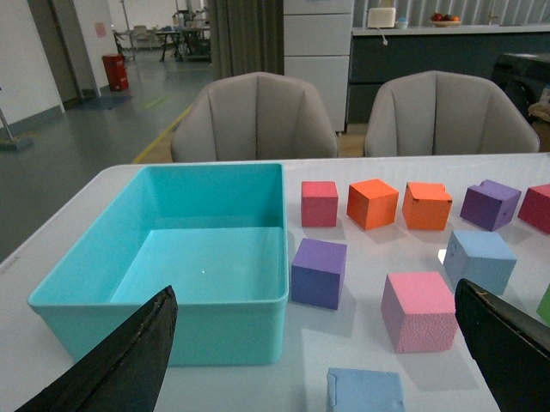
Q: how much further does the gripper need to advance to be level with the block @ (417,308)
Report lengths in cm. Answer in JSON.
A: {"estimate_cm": 16.8}
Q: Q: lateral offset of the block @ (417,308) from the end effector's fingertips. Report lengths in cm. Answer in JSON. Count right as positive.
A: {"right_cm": 13.3}
